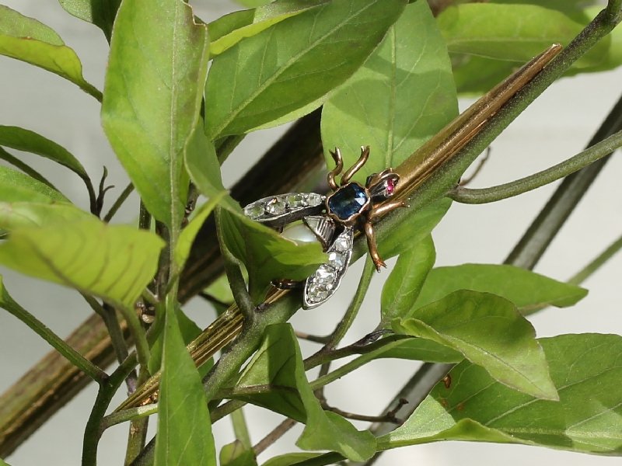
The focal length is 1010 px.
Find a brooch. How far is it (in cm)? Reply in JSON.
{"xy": [330, 222], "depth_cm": 14.7}
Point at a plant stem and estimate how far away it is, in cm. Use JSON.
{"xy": [234, 273], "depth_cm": 12.9}
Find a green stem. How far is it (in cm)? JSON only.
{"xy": [247, 343], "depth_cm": 13.4}
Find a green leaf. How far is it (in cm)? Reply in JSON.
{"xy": [247, 231], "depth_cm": 12.5}
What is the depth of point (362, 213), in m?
0.144
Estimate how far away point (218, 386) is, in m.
0.132
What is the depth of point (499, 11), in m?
0.174
